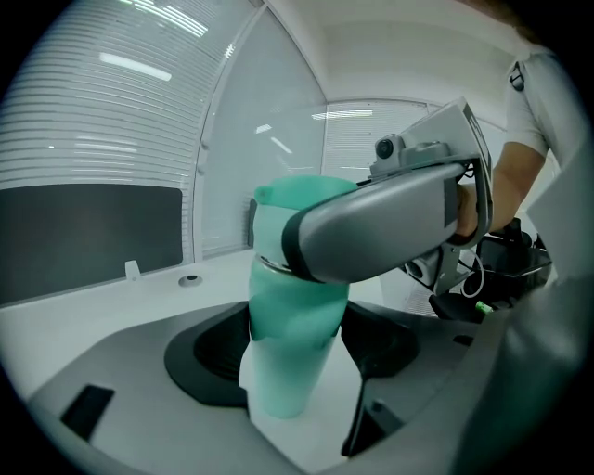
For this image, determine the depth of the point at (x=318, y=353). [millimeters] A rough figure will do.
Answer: 67 millimetres
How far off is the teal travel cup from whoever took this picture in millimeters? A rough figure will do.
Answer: 65 millimetres
